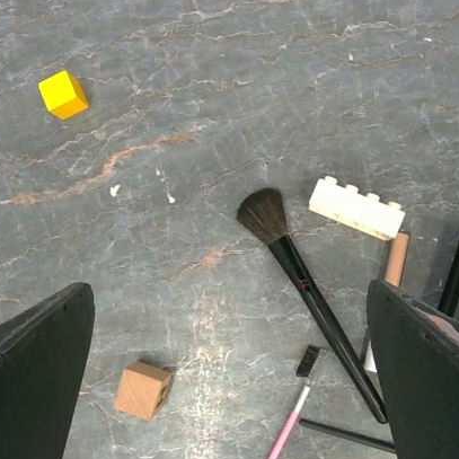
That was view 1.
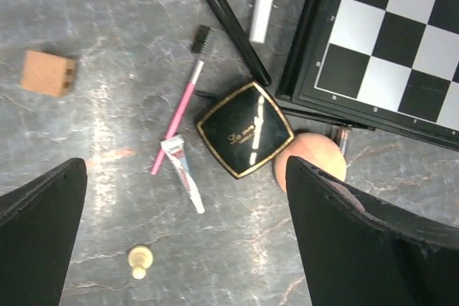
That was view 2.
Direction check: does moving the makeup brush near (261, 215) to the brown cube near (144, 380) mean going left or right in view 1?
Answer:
Left
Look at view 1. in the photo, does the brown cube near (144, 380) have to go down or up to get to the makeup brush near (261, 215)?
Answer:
Up
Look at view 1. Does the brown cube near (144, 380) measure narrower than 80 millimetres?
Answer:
Yes
